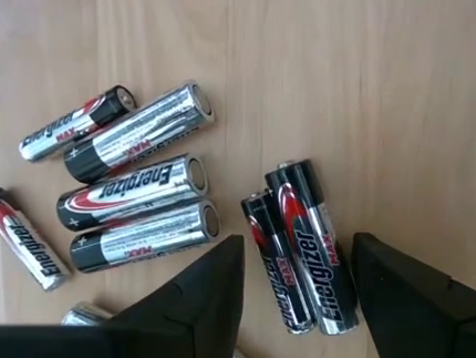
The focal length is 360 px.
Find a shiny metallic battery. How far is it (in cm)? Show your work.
Pixel: (166, 183)
Opposite edges: (126, 174), (138, 216)
Span in pixels = sqrt((138 - 126)^2 + (216 - 174)^2) = 44 px
True span: about 1.3 cm
Distance = focal length * true span / span in pixels = 360 * 1.3 / 44 = 10.6 cm
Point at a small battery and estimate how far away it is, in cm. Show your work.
Pixel: (178, 113)
Opposite edges: (128, 117), (148, 154)
Span in pixels = sqrt((148 - 128)^2 + (154 - 117)^2) = 42 px
True span: about 1.2 cm
Distance = focal length * true span / span in pixels = 360 * 1.2 / 42 = 10.3 cm
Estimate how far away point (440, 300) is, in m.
0.065
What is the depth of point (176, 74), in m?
0.113
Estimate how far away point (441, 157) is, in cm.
9.6
